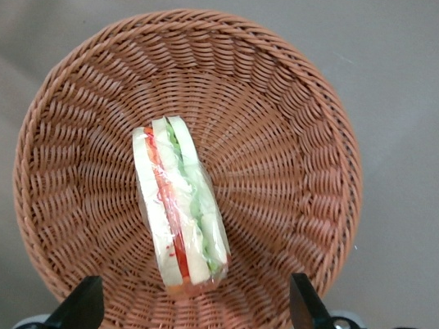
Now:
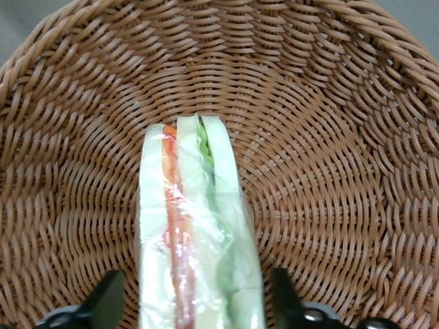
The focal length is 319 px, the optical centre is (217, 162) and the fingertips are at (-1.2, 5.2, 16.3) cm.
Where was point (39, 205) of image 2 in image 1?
[69, 195]
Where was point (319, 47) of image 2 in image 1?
[238, 58]
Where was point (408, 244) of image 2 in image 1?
[317, 178]
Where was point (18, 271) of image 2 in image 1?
[66, 240]
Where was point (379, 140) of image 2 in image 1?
[290, 113]
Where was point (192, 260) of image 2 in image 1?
[175, 204]
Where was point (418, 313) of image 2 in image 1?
[324, 219]
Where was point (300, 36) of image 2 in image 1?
[224, 52]
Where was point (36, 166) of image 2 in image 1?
[62, 169]
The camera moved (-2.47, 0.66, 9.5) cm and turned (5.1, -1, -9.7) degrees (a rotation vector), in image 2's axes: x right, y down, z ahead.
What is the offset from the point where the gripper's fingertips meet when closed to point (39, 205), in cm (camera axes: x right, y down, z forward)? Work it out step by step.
Match in image 1: (69, 195)
Lens distortion: small
Without the rotation = (69, 195) rotated by (-5.1, 1, 9.7) degrees = (68, 198)
Shift in x = 68 - 39 = 29 px
Pixels from centre = 68 - 217 = -149 px
Depth = (focal length × move right - pixels from centre × move ahead) / shift = (319 × (-2.47) - (-149) × 9.5) / 29 = (-787.93 - (-1415.5)) / 29 = 627.57 / 29 = 21.6 cm
Right of the camera = (x - centre x) × depth / focal length = (39 - 217) × 21.6 / 319 = -12.1 cm
Down from the camera = (y - centre y) × depth / focal length = (205 - 162) × 21.6 / 319 = 2.9 cm
From the fingertips = (right, down, depth) - fingertips = (-12.1, 2.9, 21.6) - (-1.2, 5.2, 16.3) = (-10.9, -2.3, 5.3) cm
Would the fingertips close on that exact spot? no
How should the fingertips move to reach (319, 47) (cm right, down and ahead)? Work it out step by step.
Match in image 1: (238, 58)
Lens distortion: small
Without the rotation = (238, 58) rotated by (-5.1, 1, 9.7) degrees = (257, 94)
Shift in x = 257 - 319 = -62 px
Pixels from centre = 257 - 217 = 40 px
Depth = (focal length × move right - pixels from centre × move ahead) / shift = (319 × (-2.47) - 40 × 9.5) / (-62) = (-787.93 - 380) / (-62) = -1167.93 / (-62) = 18.8 cm
Right of the camera = (x - centre x) × depth / focal length = (319 - 217) × 18.8 / 319 = 6.0 cm
Down from the camera = (y - centre y) × depth / focal length = (47 - 162) × 18.8 / 319 = -6.8 cm
From the fingertips = (right, down, depth) - fingertips = (6.0, -6.8, 18.8) - (-1.2, 5.2, 16.3) = (7.2, -12.0, 2.5) cm
Would the fingertips close on that exact spot? no
